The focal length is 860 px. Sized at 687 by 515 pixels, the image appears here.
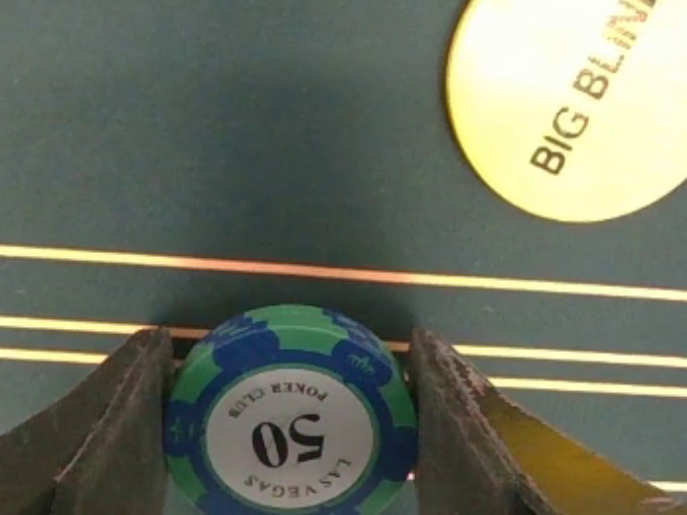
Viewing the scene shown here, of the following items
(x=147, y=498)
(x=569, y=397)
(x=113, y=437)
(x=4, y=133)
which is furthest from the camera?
(x=569, y=397)

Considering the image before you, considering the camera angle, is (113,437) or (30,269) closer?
(113,437)

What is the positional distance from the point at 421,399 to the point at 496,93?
0.050 m

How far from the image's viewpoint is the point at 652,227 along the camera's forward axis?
15.3cm

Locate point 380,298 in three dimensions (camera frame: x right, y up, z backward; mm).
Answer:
(6, -7, -152)

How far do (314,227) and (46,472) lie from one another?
0.237ft

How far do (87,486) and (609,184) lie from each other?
0.328ft

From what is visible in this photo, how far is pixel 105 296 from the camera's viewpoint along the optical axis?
14.7cm

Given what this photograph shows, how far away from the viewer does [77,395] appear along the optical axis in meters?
0.108

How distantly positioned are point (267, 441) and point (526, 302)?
0.176ft

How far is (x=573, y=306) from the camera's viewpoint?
15.6 cm

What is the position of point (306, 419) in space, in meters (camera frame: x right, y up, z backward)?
(-0.006, -0.025, -0.132)

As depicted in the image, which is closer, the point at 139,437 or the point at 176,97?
the point at 139,437

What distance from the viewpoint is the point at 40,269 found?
0.472 ft

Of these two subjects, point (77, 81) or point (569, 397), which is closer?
point (77, 81)

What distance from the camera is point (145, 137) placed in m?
0.139

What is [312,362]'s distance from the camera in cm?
12.9

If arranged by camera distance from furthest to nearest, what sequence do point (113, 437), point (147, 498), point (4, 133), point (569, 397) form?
point (569, 397)
point (4, 133)
point (147, 498)
point (113, 437)

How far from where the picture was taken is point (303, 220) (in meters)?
0.146

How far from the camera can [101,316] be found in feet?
0.485

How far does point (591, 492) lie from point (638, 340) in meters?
0.085

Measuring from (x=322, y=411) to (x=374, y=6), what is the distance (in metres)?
0.064

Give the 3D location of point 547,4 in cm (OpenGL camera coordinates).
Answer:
(3.2, 4.0, -13.5)
